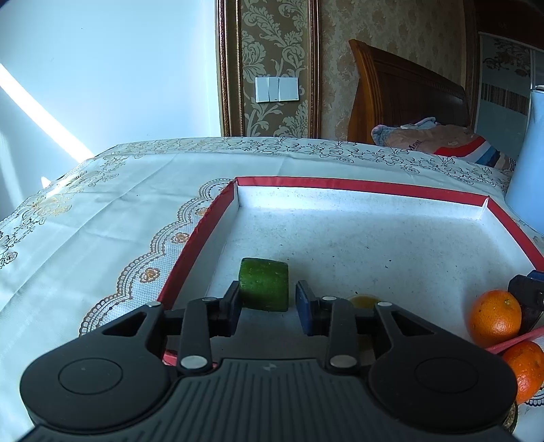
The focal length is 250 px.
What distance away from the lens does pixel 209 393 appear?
0.048m

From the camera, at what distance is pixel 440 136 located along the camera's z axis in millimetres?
1037

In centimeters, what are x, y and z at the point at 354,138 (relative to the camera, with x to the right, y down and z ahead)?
(40.4, -41.2, 110.7)

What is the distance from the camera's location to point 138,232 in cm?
24.2

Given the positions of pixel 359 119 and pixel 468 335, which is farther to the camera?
pixel 359 119

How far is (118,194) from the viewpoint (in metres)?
0.321

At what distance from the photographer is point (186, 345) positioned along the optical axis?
0.066m

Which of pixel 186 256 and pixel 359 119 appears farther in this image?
pixel 359 119

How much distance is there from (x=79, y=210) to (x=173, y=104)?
0.552 meters

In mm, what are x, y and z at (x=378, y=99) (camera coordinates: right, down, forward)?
(492, -571, 969)

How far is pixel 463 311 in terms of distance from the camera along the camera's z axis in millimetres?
145

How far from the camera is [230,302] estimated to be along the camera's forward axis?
4.38 inches

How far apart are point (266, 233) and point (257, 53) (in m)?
0.741

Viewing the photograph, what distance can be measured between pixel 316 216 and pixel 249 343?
6.00 inches

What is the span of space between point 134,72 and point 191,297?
2.497ft

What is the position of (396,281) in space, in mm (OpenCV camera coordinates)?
(100, 44, 179)

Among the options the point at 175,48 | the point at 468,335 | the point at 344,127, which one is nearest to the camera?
the point at 468,335

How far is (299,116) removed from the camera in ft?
2.977

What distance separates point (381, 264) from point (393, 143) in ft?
3.002

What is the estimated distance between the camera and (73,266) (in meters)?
0.195

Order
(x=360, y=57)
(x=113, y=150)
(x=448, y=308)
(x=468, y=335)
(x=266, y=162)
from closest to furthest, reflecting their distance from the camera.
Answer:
(x=468, y=335) < (x=448, y=308) < (x=266, y=162) < (x=113, y=150) < (x=360, y=57)

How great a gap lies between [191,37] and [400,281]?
2.732ft

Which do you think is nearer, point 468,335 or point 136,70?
point 468,335
